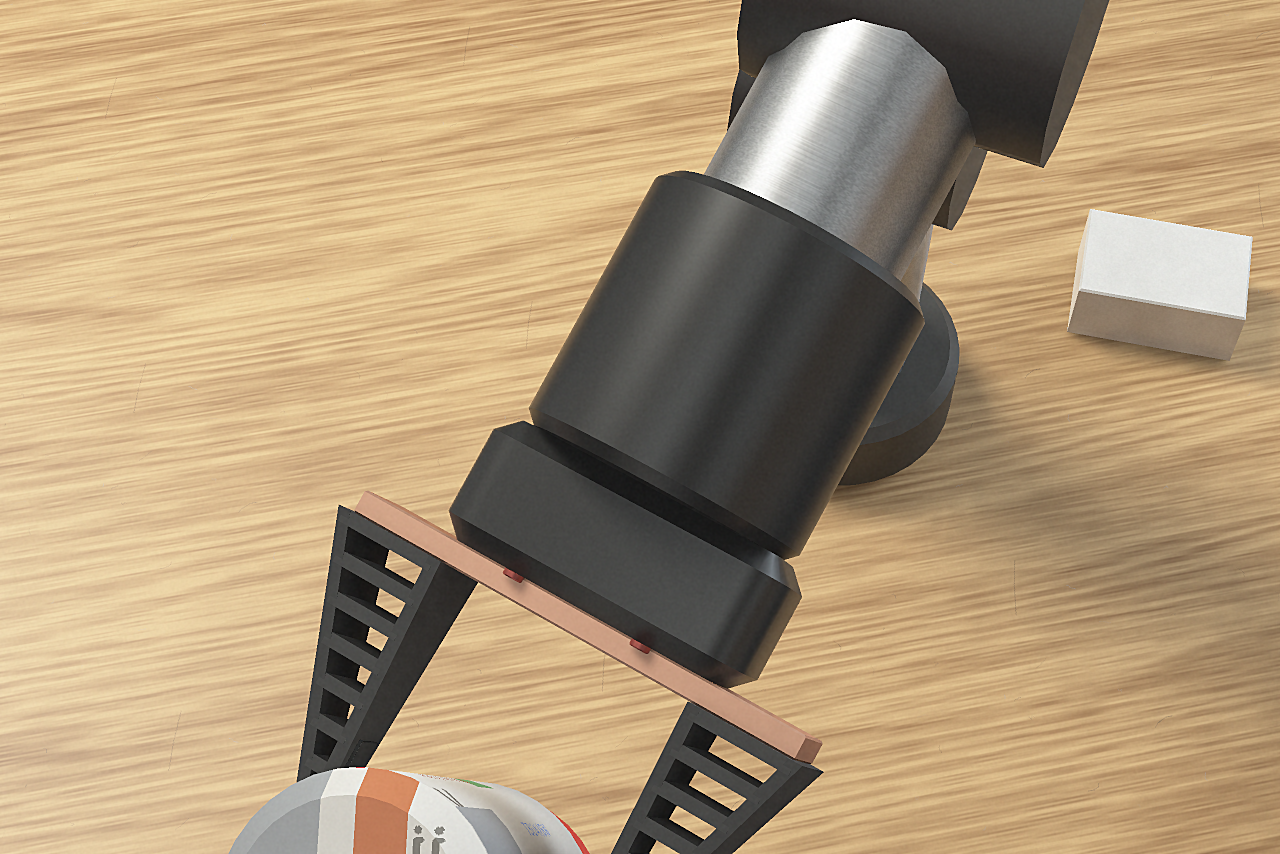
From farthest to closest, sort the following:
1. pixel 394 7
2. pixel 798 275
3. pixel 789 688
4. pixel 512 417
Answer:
pixel 394 7 → pixel 512 417 → pixel 789 688 → pixel 798 275

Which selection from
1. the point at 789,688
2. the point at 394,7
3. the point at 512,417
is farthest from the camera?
the point at 394,7

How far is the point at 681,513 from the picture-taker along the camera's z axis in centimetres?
49.0

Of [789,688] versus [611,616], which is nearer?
[611,616]

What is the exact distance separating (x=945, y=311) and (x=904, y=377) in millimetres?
37

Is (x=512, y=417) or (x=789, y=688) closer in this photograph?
(x=789, y=688)

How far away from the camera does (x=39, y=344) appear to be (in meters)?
0.850

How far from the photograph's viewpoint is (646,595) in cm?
48.5

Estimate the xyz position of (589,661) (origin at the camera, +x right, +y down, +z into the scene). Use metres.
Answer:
(-0.018, 0.083, 0.775)

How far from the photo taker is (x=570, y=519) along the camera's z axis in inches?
19.38

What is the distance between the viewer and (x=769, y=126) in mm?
492

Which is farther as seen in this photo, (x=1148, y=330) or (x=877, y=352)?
(x=1148, y=330)

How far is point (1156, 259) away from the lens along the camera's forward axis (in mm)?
841

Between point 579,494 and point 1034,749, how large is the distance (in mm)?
318

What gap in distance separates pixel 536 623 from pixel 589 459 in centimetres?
29.3

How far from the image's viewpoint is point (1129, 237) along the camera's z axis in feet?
2.780

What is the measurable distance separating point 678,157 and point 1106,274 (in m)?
0.184

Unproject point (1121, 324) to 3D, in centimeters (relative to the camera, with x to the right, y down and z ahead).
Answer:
(18.5, -3.9, 84.5)

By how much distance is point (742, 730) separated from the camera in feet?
1.571

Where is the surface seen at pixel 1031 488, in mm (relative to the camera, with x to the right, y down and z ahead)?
(146, 23, 816)

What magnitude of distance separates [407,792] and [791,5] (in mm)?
193

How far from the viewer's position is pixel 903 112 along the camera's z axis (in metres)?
0.487

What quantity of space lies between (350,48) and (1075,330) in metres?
0.330
